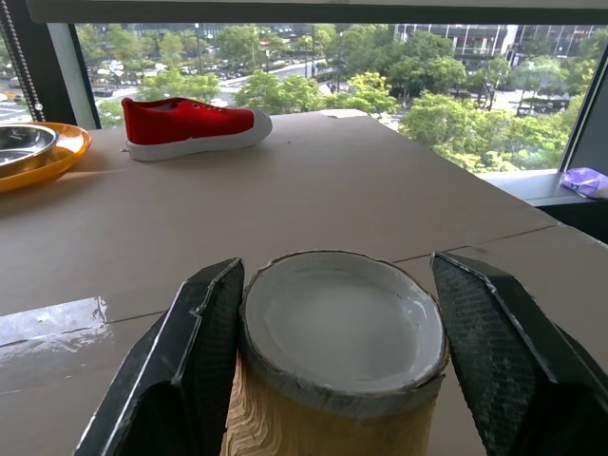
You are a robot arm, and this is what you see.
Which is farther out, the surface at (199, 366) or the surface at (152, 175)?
the surface at (152, 175)

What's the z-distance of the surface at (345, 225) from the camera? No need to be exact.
~283 millimetres

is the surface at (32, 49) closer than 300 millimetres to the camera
no

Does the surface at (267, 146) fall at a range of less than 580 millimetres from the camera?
yes

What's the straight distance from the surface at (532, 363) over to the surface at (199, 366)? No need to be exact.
~55 millimetres

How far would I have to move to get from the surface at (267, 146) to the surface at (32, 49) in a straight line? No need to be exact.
~472 millimetres

